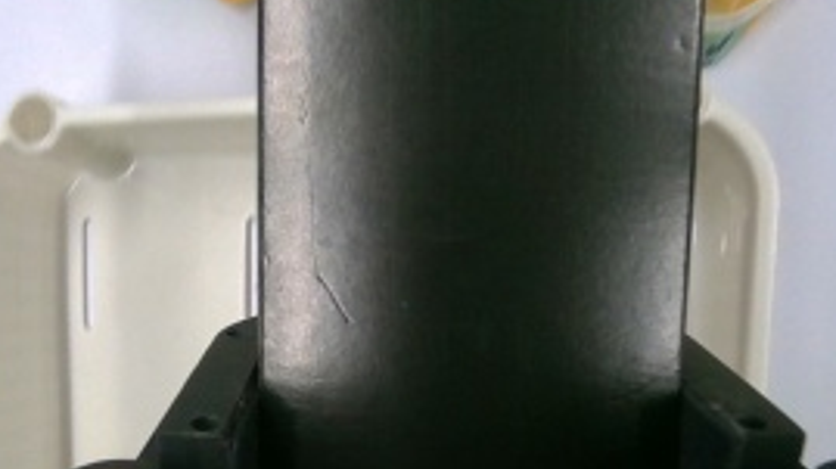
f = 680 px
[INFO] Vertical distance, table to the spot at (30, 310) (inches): 0.6
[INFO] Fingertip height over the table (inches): 3.6
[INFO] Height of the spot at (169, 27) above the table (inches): 0.0
